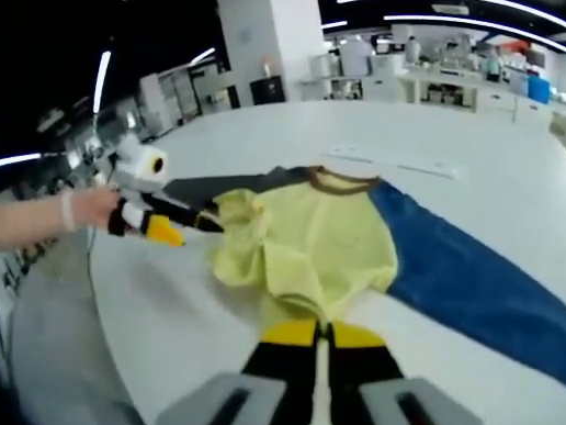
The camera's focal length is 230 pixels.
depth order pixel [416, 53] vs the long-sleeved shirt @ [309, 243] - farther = pixel [416, 53]
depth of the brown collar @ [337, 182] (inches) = 15.8
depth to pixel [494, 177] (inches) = 11.9
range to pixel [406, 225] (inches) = 10.9
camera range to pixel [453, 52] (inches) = 127.1
